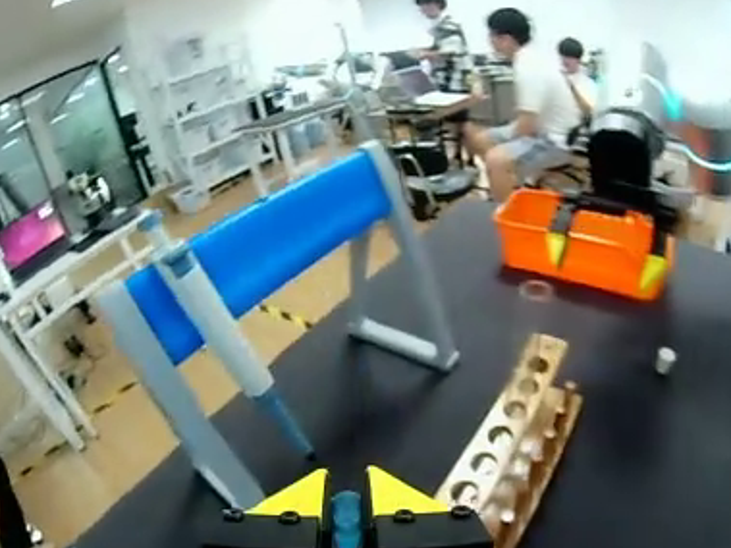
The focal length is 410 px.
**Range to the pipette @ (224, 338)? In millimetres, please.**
256

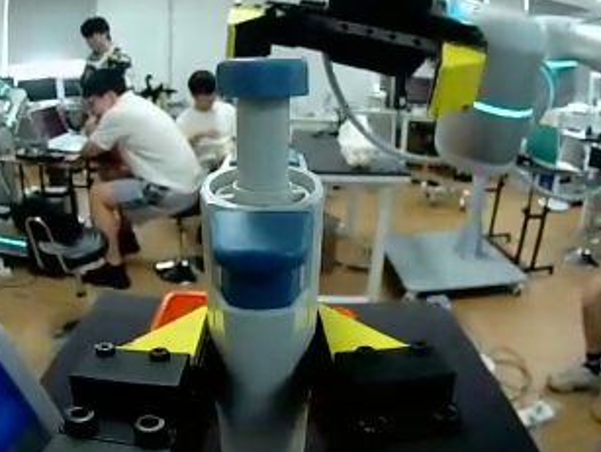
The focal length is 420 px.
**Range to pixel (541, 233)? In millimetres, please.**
2384

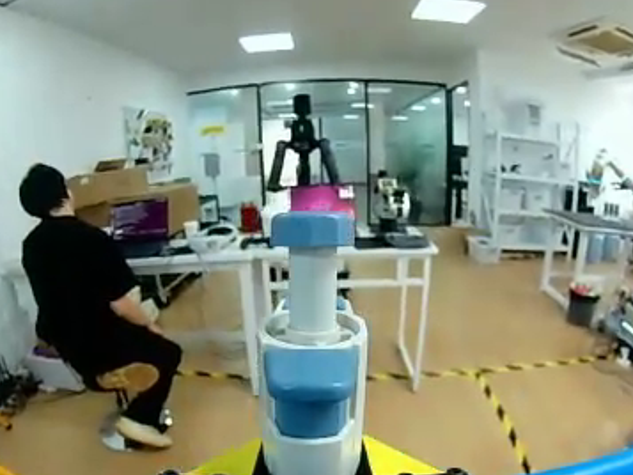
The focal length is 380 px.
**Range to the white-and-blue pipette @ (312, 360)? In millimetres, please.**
74

